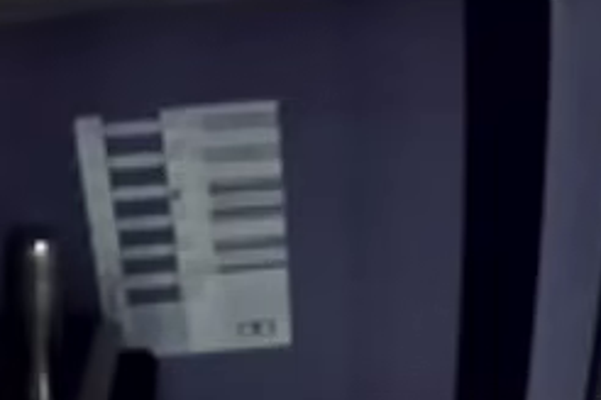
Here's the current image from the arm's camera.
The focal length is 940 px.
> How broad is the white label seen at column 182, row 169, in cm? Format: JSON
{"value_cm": 3.5}
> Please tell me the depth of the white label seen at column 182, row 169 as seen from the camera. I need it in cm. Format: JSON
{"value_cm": 16.6}
